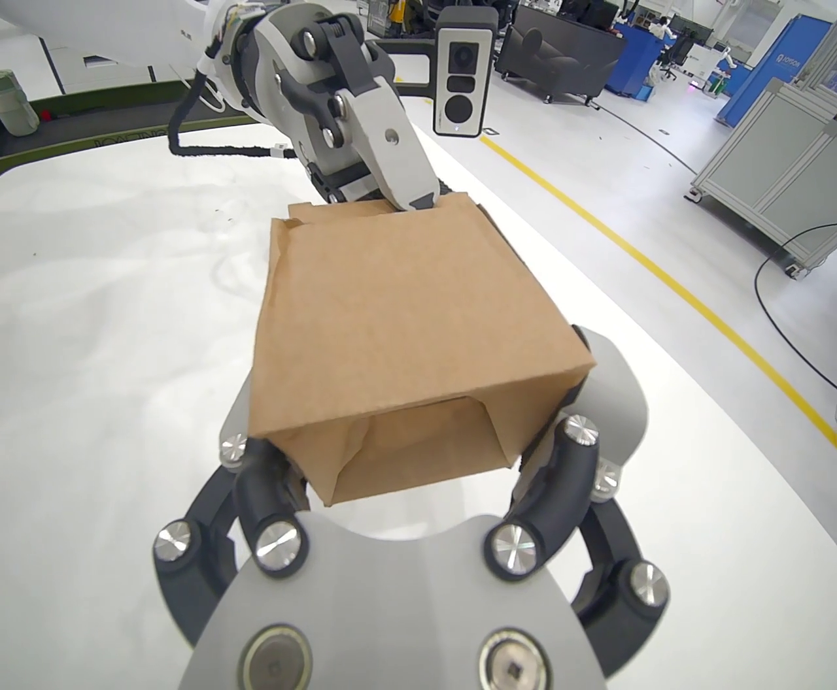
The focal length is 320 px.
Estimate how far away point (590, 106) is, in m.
3.285
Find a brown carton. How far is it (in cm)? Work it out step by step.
Pixel: (414, 355)
Opposite edges: (254, 358), (577, 337)
Span in the image = √((577 − 254)² + (358 − 337)²) = 324 px
True span ≈ 8.0 cm
Depth = focal length × true span ÷ span in the image = 320 × 8.0 ÷ 324 = 7.9 cm
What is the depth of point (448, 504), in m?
0.209
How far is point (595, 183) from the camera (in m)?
2.045
